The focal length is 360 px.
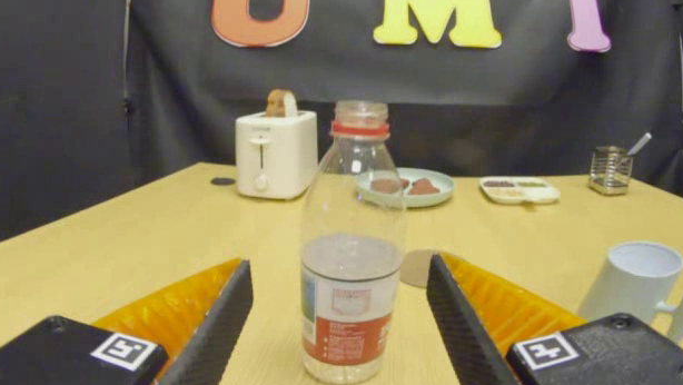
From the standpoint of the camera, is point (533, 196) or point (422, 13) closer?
point (533, 196)

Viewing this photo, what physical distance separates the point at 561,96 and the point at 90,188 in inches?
52.94

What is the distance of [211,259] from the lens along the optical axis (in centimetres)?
43.2

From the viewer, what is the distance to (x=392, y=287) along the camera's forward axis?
0.214 m

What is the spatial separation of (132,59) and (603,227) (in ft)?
4.073

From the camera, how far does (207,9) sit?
33.46 inches

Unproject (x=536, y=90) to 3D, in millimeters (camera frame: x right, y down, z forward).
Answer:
(536, -294, 856)

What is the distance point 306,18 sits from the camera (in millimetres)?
843

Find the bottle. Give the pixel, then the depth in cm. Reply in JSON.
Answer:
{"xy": [350, 244], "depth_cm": 19.4}

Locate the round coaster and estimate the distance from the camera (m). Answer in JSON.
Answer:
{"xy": [415, 267], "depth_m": 0.440}

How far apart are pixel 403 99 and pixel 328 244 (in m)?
0.756

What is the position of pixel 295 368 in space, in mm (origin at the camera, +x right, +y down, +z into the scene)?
(-37, 172, 271)

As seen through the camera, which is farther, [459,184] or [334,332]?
[459,184]

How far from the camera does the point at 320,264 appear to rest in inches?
7.97

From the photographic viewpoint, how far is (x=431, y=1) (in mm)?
817

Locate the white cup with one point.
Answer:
[640, 285]

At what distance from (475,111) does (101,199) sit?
41.78 inches

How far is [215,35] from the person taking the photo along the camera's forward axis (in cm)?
86.2

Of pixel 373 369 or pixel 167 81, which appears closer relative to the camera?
pixel 373 369

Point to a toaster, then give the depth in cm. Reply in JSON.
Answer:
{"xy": [277, 152], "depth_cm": 63.7}

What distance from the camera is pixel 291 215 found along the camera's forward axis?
599 mm
